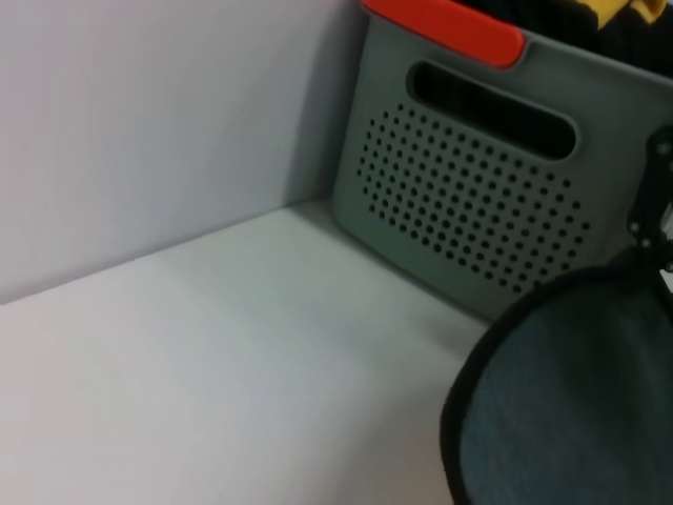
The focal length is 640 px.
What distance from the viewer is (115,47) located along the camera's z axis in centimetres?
33.1

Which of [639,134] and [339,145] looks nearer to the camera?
[639,134]

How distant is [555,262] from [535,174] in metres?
0.058

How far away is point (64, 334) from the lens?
344mm

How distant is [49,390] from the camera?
31.0 centimetres

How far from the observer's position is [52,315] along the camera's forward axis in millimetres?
355

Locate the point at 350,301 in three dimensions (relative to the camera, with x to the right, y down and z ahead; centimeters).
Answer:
(1.4, 3.1, 43.1)

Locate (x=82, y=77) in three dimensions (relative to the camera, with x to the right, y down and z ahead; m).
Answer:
(-0.124, -0.090, 0.325)

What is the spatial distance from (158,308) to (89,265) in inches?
2.10

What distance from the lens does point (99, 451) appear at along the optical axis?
0.945 feet

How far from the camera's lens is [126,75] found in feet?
1.130

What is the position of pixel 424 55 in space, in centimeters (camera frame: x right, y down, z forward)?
(5.9, -12.5, 40.1)

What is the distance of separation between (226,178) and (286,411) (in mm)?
184

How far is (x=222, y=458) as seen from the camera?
300 mm

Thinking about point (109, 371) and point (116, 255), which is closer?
point (109, 371)

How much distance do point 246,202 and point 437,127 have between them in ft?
0.503

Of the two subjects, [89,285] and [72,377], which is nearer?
[72,377]

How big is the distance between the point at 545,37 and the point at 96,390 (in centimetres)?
29.9

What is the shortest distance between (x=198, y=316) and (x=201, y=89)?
0.447 ft

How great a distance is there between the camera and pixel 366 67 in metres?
0.441

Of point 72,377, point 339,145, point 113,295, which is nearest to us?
point 72,377

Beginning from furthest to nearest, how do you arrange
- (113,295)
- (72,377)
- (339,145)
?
(339,145) > (113,295) > (72,377)

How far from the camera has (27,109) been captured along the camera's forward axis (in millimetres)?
312
